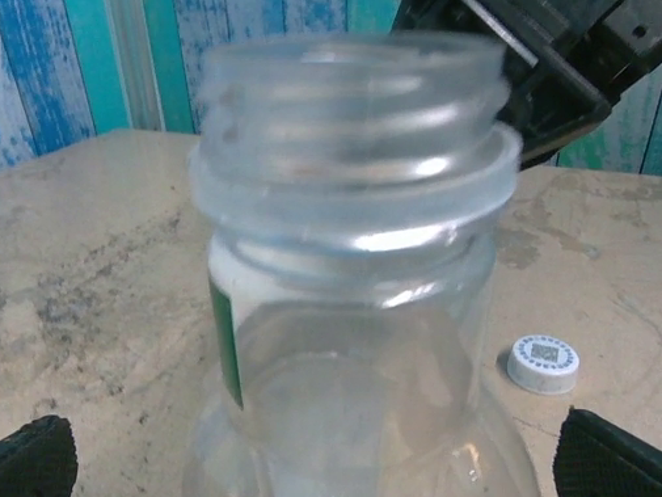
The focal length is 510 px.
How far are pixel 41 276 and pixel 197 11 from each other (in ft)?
1.507

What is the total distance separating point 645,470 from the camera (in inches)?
2.83

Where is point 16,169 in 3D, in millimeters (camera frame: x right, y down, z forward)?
(-347, -87, 549)

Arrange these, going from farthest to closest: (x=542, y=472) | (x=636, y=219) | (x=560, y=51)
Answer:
(x=636, y=219) > (x=542, y=472) > (x=560, y=51)

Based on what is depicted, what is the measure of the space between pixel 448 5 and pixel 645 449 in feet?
0.376

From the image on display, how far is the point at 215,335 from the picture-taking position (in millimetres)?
276

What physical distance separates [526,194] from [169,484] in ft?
1.218

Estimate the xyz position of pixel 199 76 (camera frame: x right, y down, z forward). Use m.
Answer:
(-0.180, -0.236, 0.701)

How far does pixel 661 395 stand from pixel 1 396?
0.305m

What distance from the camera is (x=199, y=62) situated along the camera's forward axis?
0.691m

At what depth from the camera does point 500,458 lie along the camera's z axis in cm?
20.1

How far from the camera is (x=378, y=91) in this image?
0.155 metres

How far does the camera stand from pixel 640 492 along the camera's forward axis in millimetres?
72

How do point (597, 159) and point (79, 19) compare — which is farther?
point (79, 19)

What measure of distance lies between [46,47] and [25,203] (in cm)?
25.1

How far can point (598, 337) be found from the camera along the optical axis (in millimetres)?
269

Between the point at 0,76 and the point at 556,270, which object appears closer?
the point at 556,270

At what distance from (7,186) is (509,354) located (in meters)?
0.495

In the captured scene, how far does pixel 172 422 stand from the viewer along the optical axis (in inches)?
8.64

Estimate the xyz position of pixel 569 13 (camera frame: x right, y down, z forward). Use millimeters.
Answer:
(64, -63, 141)

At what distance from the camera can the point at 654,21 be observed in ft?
0.443

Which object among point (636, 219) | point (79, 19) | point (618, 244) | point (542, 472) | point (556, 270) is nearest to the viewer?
point (542, 472)

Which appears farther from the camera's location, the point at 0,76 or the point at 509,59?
the point at 0,76
